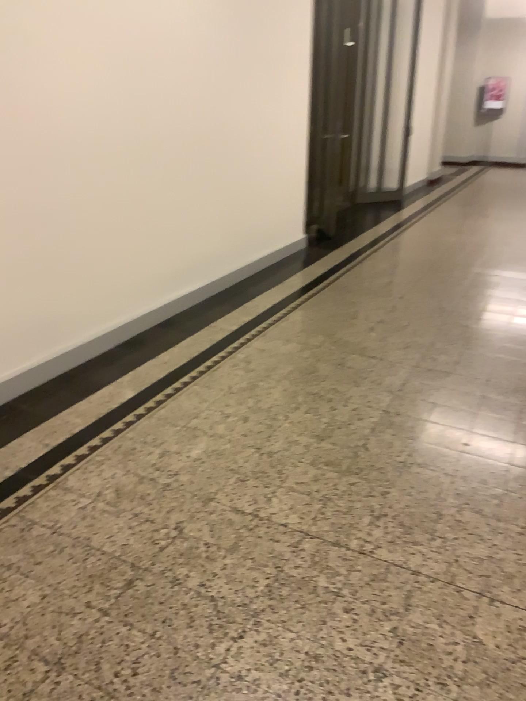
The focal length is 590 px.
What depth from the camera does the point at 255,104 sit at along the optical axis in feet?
14.6

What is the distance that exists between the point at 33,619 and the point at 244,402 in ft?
4.77

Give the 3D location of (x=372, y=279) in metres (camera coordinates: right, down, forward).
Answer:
(0.93, -0.53, 4.90)

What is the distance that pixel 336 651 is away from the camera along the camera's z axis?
163cm

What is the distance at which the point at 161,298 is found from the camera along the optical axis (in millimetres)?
3926

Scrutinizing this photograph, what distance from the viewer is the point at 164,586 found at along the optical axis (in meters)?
1.85

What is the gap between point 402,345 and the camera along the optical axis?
3.64m

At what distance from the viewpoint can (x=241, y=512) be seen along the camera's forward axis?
2.18 metres

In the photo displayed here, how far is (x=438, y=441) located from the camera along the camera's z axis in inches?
104

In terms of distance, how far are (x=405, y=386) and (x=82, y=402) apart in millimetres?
1681

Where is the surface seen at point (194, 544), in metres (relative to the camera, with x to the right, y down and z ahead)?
(-0.23, 0.70, 2.02)

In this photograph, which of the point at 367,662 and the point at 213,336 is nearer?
the point at 367,662

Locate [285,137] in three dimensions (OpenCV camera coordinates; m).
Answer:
(0.20, -1.75, 4.96)

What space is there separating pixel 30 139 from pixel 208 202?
1.58 meters

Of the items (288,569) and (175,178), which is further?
(175,178)

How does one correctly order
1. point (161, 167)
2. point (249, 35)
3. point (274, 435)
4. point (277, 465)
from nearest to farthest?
point (277, 465) → point (274, 435) → point (161, 167) → point (249, 35)

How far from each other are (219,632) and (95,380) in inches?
70.2

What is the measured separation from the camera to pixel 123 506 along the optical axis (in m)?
2.20

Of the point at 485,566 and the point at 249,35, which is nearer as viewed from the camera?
the point at 485,566

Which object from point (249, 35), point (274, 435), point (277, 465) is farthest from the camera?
point (249, 35)

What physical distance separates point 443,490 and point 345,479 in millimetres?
386

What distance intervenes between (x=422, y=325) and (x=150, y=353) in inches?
71.2

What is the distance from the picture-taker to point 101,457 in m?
2.50
